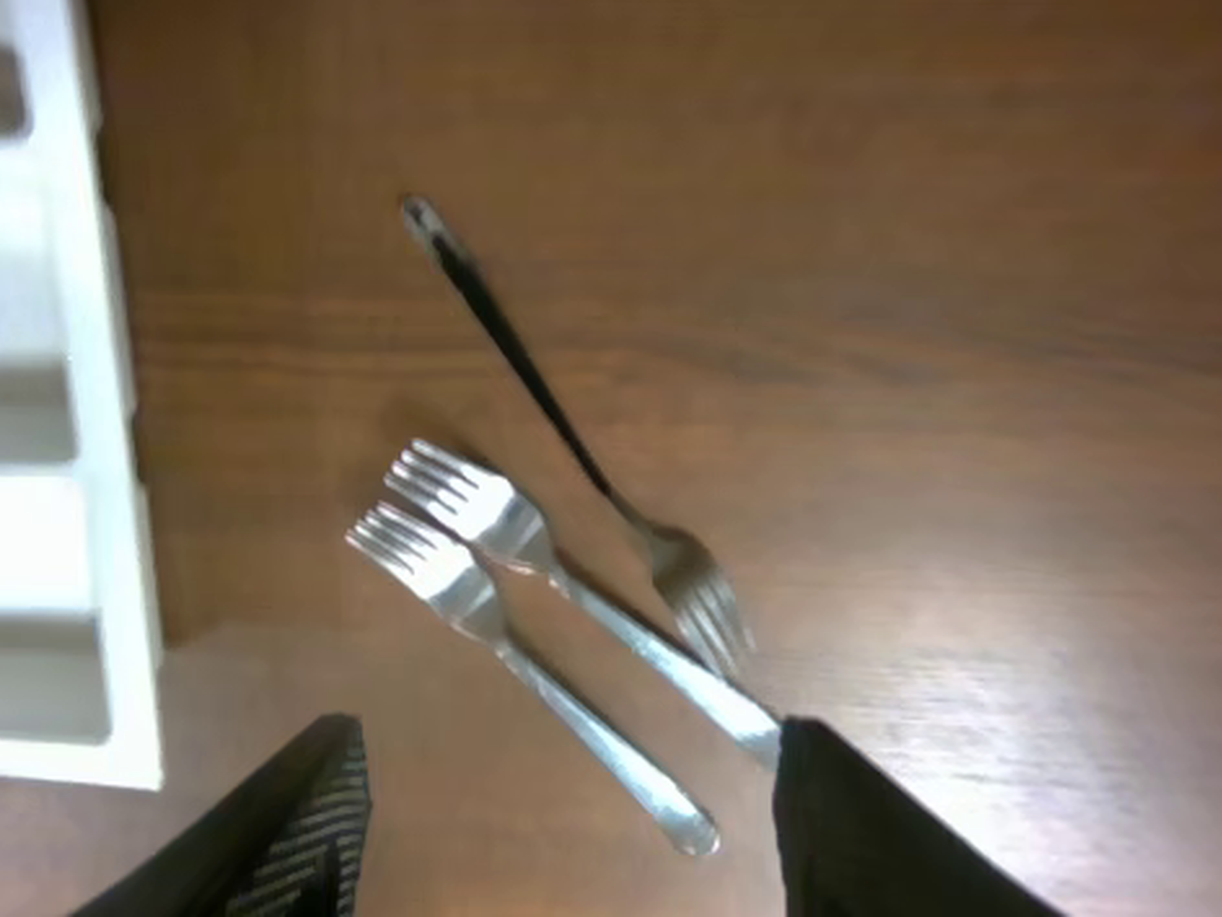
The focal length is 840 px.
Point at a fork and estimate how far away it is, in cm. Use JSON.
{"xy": [405, 545], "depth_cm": 32.4}
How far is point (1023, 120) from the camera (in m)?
0.27
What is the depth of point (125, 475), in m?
0.28
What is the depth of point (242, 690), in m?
0.35
